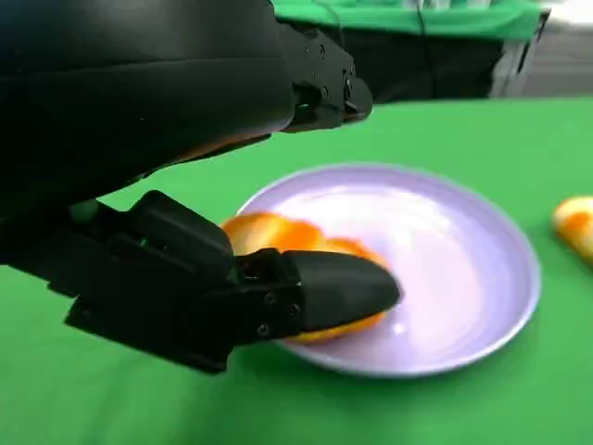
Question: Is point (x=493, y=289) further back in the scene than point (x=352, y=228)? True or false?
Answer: false

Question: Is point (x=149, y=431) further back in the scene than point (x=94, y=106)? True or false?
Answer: true

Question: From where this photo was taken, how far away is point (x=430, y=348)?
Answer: approx. 7.7 inches

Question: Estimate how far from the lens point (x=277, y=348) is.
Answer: approx. 7.9 inches

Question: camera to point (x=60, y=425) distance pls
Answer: approx. 6.7 inches

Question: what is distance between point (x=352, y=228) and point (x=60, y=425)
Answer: approx. 8.3 inches

